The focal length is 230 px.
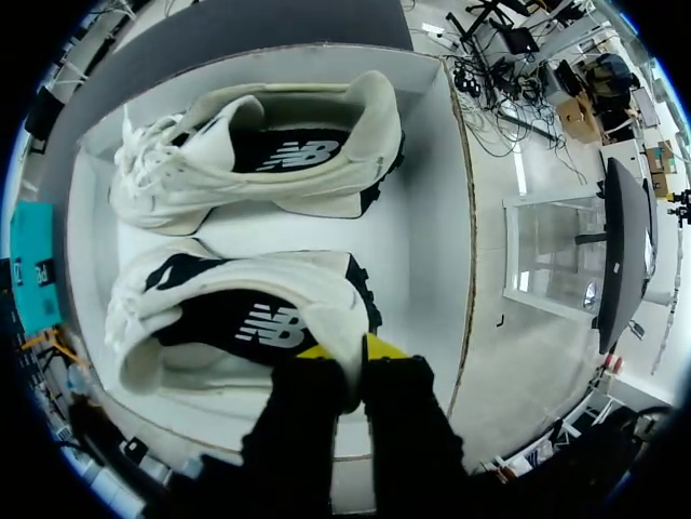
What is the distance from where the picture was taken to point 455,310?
132 mm

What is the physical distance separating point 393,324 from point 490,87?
1.618 meters

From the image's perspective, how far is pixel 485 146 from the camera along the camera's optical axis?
1.040 m

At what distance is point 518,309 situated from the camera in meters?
1.154

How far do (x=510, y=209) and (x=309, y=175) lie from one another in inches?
51.91

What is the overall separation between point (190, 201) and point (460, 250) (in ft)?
0.565

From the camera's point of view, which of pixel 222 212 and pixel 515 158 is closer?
pixel 222 212

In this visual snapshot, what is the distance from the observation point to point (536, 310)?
1.183 m

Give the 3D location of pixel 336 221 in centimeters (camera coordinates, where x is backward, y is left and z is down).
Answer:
(-20.5, 1.3, -3.0)

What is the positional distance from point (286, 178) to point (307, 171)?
0.012m

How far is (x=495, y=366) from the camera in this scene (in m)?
1.175

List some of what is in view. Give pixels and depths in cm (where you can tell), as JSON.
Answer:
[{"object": "white cardboard shoebox", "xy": [437, 216], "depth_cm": 15.3}, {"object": "white-and-black fabric sneaker", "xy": [249, 318]}]

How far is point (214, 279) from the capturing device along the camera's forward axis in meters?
0.105

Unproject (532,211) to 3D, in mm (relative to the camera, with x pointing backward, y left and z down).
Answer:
(-1069, -1144, -271)

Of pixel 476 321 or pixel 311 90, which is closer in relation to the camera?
pixel 311 90

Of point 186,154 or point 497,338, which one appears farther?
point 497,338

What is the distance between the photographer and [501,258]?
43.35 inches

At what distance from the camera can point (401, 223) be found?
0.208 m
